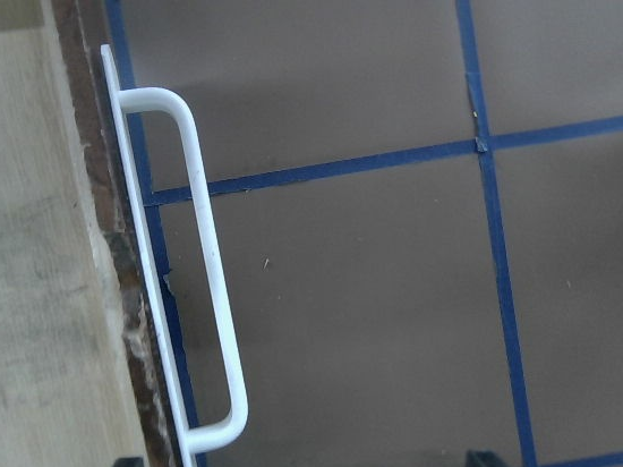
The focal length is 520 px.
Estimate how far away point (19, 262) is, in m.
0.321
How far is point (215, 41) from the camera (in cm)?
36.6
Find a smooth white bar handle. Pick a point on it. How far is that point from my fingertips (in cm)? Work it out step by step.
Where the fingertips would meet: at (302, 465), depth ≈ 16.0 cm
Smooth white bar handle: at (208, 436), depth ≈ 24.7 cm
Ahead = object depth - fingertip depth = 24.7 - 16.0 = 8.7 cm
Right of the fingertips ≈ -3.8 cm
Down from the fingertips ≈ 1.9 cm
Total distance = √(ahead² + right² + down²) = √(8.7² + (-3.8)² + 1.9²) = 9.7 cm
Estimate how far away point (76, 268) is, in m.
0.319
